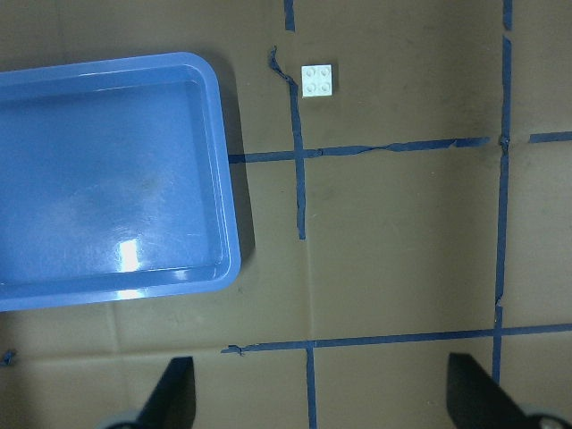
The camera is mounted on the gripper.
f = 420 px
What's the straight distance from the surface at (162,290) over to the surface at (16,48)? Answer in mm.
Around 316mm.

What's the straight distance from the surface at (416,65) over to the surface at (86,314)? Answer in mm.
Around 495mm.

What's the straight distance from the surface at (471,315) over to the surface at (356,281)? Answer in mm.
Around 153mm.

